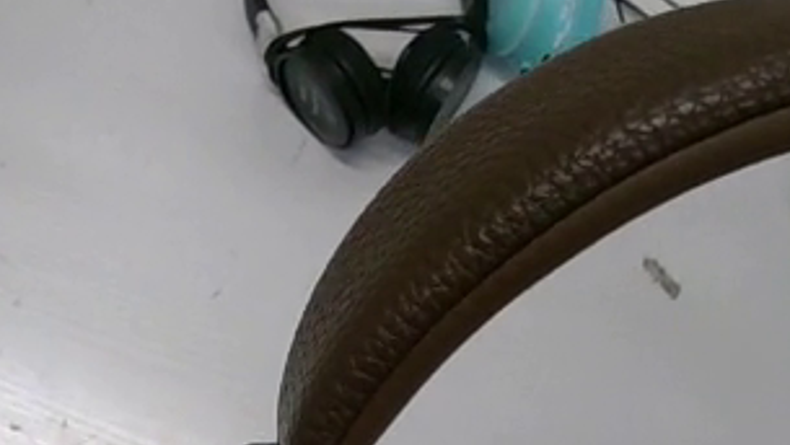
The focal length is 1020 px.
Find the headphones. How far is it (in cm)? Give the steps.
Position in the image: (332, 86)
Edges: (249, 23), (485, 23)
Size in the image = 485 - 249 = 236 px
True size ~ 13.9 cm
Distance from the camera = focal length * true size / size in the image = 1020 * 13.9 / 236 = 60.1 cm
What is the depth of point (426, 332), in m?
0.109
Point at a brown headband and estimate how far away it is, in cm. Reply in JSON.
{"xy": [661, 107], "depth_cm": 10.3}
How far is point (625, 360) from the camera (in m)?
0.621
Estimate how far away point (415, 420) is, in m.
0.587
